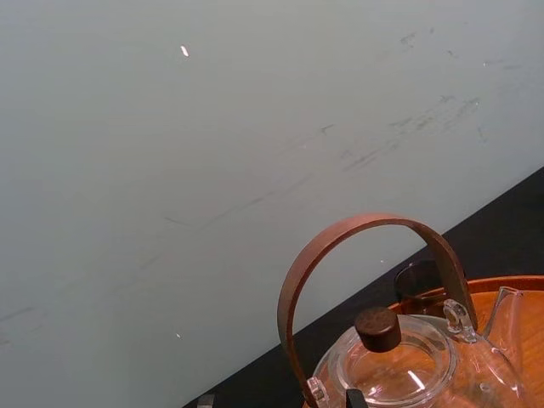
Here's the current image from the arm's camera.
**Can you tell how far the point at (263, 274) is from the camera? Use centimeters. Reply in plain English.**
41.9 centimetres, roughly.

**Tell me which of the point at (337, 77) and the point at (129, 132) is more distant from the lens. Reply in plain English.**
I'd go with the point at (337, 77).

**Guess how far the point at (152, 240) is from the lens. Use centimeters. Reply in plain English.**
The point at (152, 240) sits about 37.6 centimetres away.

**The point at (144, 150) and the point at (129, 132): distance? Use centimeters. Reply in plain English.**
Roughly 2.4 centimetres.

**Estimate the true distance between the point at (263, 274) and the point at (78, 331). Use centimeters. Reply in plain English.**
Close to 21.6 centimetres.

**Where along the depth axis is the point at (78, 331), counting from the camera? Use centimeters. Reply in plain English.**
The camera is 37.0 centimetres from the point at (78, 331).

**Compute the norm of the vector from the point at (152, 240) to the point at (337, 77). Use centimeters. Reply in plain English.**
~28.7 centimetres

